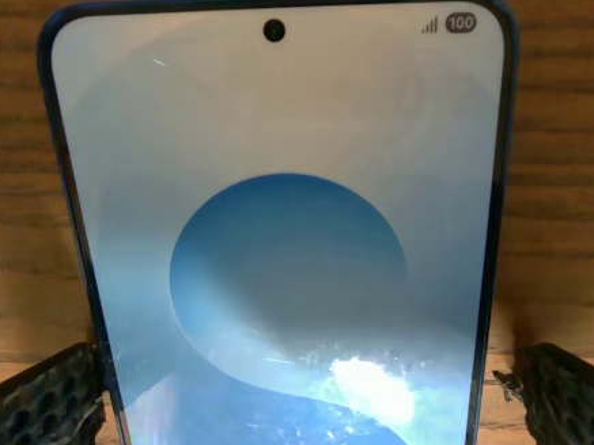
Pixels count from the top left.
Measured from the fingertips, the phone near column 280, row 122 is 0.054 meters away.
